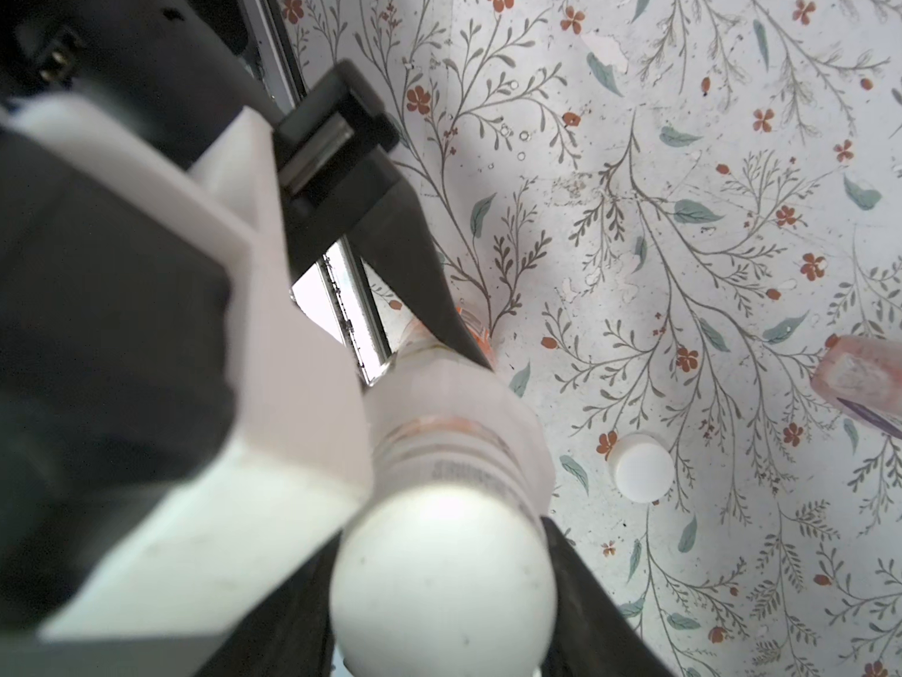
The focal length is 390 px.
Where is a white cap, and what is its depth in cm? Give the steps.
Pixel: (640, 460)
Edge pixels: (616, 444), (665, 492)
Span in the image = √((665 − 616)² + (492 − 444)²) = 69 px
Physical span ≈ 4.5 cm
Depth = focal length × physical span / span in the image = 390 × 4.5 / 69 = 25.4 cm
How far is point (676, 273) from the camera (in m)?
0.256
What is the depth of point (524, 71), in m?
0.245
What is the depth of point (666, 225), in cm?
25.3
